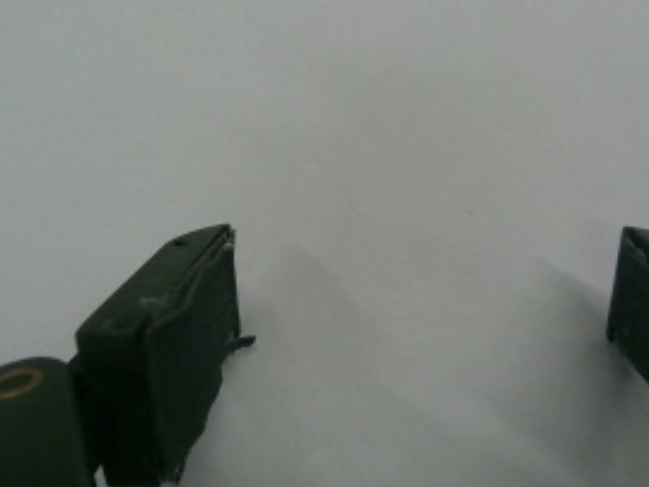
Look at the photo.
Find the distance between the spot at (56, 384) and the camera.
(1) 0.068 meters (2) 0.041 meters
1

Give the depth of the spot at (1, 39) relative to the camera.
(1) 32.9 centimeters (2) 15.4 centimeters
2

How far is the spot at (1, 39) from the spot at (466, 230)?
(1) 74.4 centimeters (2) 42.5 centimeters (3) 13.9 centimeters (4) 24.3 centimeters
3

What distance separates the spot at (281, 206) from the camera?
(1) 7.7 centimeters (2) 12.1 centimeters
2

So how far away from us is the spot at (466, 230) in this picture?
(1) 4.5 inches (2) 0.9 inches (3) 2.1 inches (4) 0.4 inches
1

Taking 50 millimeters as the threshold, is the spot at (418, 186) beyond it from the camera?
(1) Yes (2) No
1

